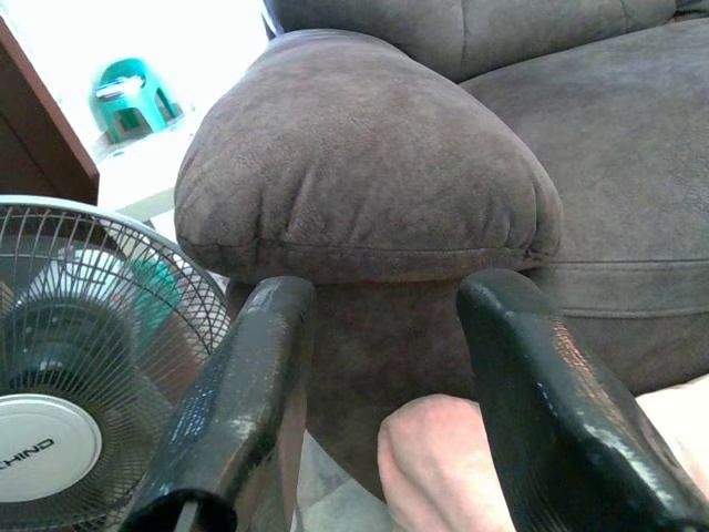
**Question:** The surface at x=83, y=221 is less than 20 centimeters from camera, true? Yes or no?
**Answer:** no

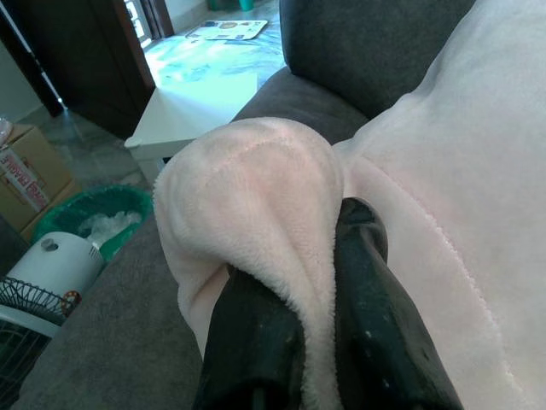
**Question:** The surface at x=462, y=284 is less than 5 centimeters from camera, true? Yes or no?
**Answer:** no

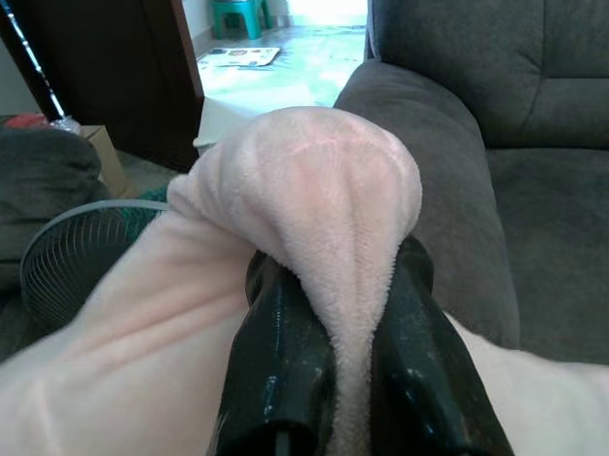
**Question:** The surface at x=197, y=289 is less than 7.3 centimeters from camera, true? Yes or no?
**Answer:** no

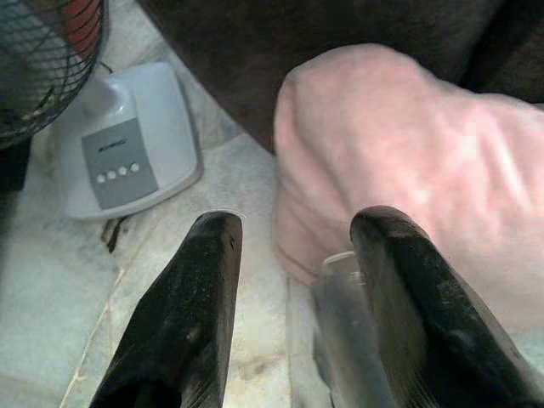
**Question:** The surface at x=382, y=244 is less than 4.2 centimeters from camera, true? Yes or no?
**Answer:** no

